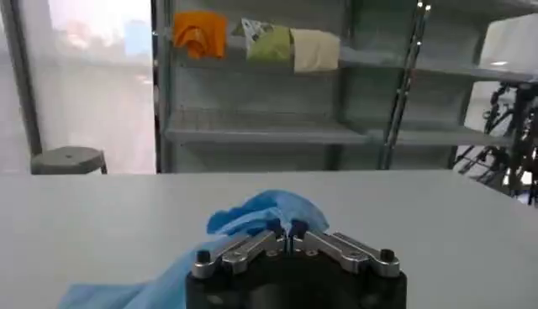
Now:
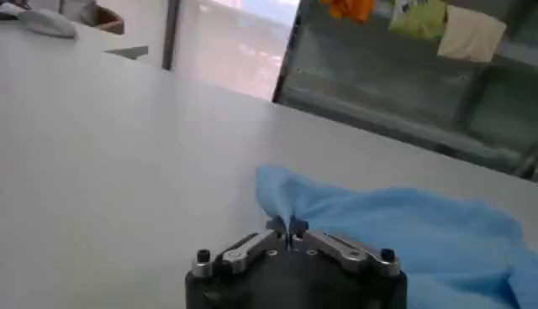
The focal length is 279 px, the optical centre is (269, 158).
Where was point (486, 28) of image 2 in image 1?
[325, 42]
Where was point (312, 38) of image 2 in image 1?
[186, 73]
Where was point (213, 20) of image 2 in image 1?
[75, 75]
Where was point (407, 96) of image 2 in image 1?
[288, 105]
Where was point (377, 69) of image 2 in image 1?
[255, 88]
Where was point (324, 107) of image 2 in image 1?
[219, 134]
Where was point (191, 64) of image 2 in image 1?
[64, 125]
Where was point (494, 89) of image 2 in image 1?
[353, 83]
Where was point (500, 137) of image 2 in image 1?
[366, 124]
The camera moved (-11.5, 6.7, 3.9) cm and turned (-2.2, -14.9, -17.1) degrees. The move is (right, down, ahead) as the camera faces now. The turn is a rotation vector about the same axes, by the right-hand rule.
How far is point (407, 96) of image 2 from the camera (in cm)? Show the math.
In image 1: (288, 105)
Lens distortion: small
Without the rotation = (288, 105) rotated by (2.2, 14.9, 17.1) degrees = (381, 110)
Parallax in x = 381 - 407 = -26 px
Pixels from centre = 381 - 269 = 112 px
Depth = (focal length * move right - pixels from centre * move ahead) / parallax = (279 * (-11.5) - 112 * 3.9) / (-26) = (-3208.5 - 436.8) / (-26) = -3645.3 / (-26) = 140.2 cm
